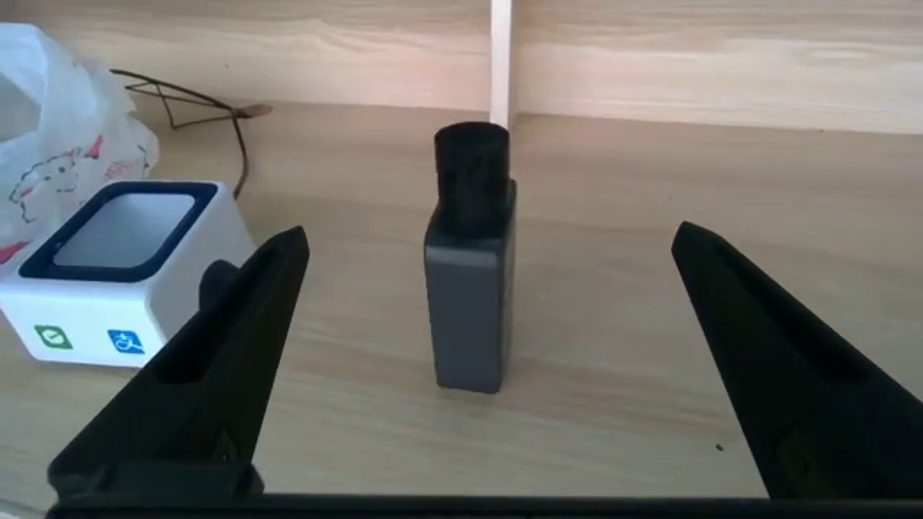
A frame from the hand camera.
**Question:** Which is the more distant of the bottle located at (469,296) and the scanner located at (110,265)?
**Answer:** scanner

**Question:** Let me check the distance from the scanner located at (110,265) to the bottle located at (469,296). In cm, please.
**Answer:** 21.0

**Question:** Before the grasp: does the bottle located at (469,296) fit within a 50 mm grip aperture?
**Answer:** yes

